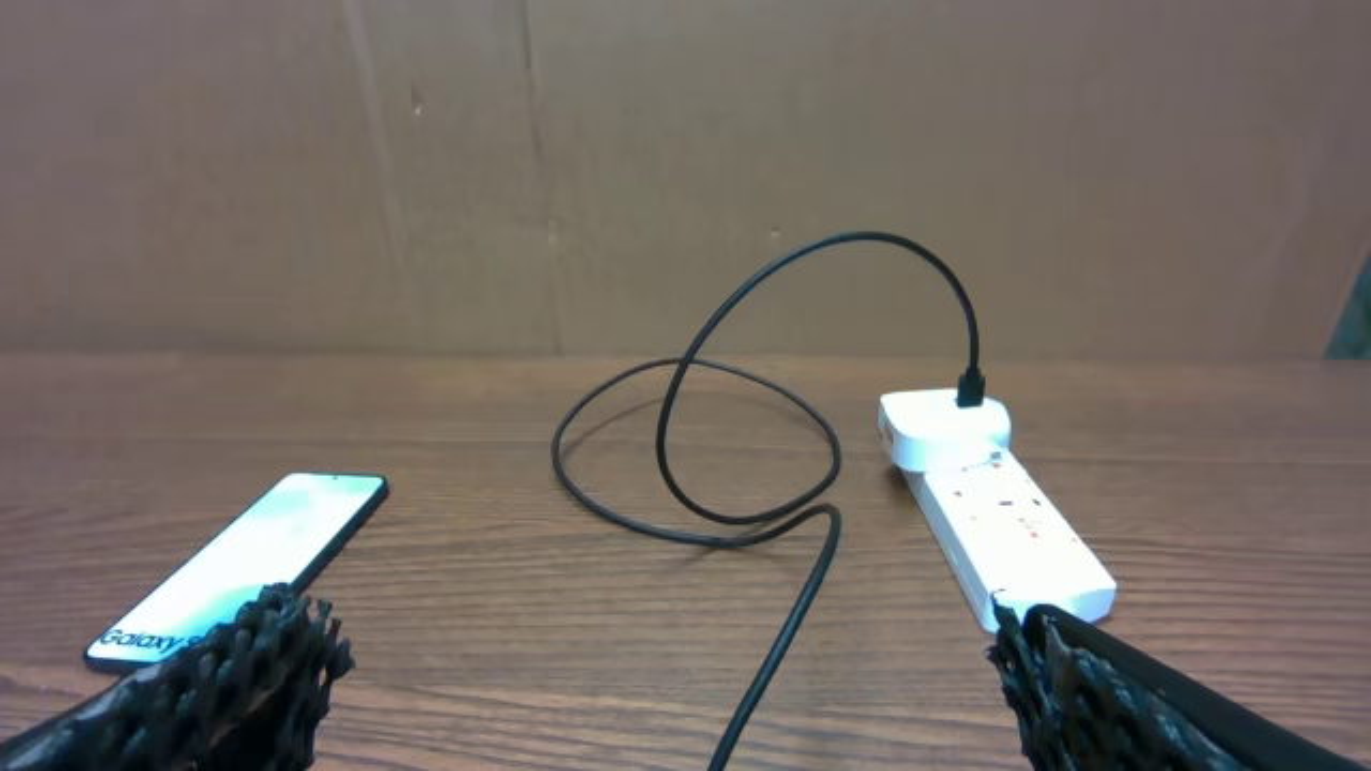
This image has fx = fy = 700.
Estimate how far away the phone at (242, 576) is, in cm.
36.8
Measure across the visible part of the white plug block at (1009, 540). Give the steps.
Actual size ≈ 6.3 cm
Endpoints: (954, 569), (1059, 515)
Size in the image = √((1059 - 954)² + (569 - 515)²) = 118 px
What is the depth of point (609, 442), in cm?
49.9
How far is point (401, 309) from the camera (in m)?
0.645
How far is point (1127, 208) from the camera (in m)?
0.539
